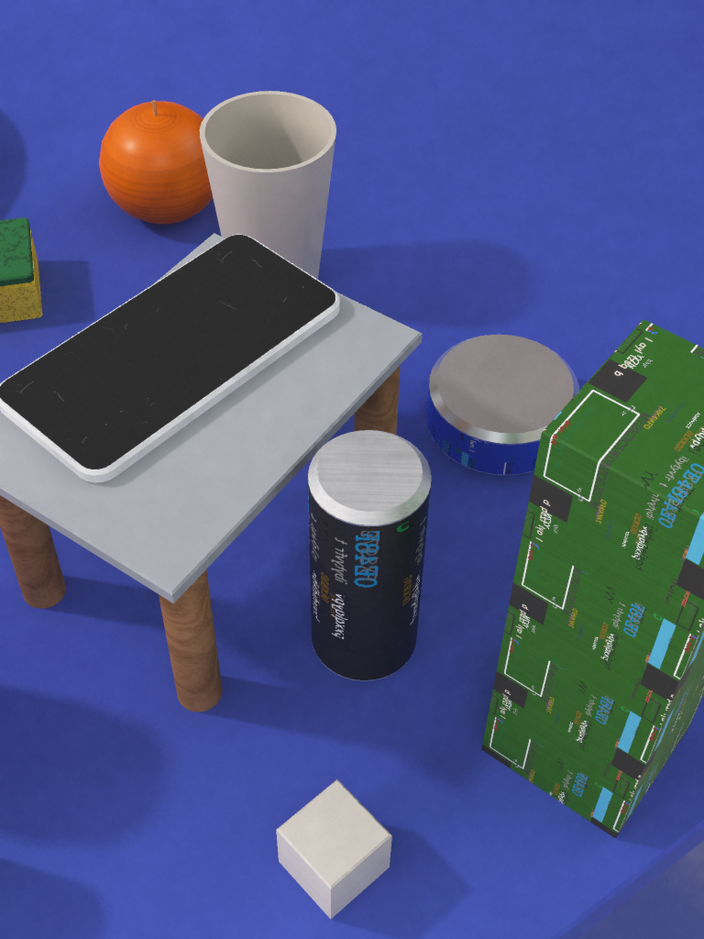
**Question:** What is the distance between the camera and the cup at (271, 194)?
A. 72 cm
B. 147 cm
**Answer:** A. 72 cm

**Question:** What is the distance between the camera and pixel (545, 29)?
A. 102 cm
B. 223 cm
C. 46 cm
**Answer:** A. 102 cm

**Question:** What is the distance between the camera and pixel (269, 374)?
A. 132 cm
B. 60 cm
**Answer:** B. 60 cm

**Question:** What is the distance between the camera and the block at (334, 848)?
A. 183 cm
B. 54 cm
C. 99 cm
D. 337 cm
**Answer:** B. 54 cm

